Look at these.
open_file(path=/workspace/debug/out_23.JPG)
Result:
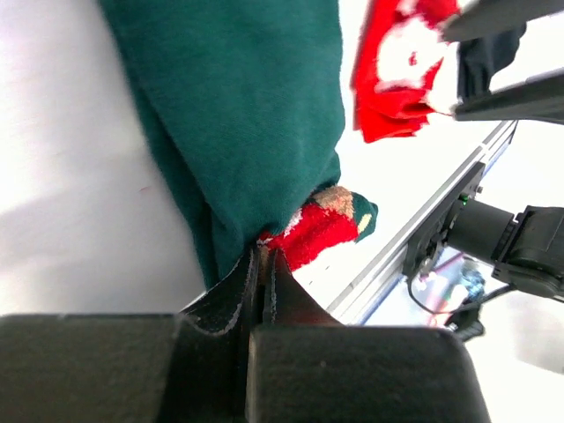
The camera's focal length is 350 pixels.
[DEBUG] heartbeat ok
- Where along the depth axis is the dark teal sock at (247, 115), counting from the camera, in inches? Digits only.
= 4.3
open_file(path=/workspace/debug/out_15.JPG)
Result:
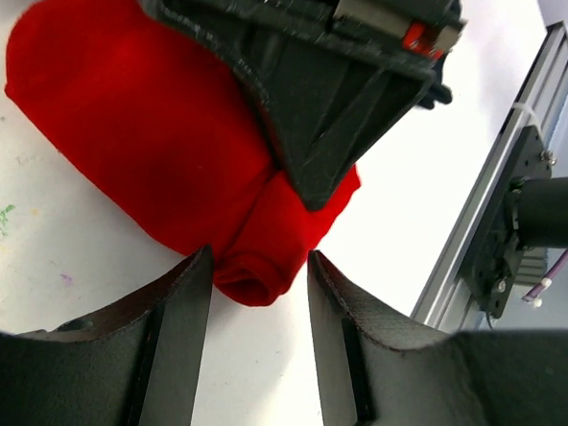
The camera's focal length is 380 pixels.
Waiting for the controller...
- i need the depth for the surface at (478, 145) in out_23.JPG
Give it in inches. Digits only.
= 16.9
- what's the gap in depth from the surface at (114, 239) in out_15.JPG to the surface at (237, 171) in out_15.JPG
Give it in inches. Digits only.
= 0.9
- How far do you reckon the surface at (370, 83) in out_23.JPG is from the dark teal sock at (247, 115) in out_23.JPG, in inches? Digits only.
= 3.3
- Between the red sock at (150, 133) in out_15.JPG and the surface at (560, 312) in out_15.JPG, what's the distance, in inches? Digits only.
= 20.0
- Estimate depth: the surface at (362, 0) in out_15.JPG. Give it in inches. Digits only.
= 4.2
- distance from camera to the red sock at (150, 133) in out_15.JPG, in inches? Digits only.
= 5.9
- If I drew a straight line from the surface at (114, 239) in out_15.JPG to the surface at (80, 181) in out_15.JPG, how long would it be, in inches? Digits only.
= 1.0
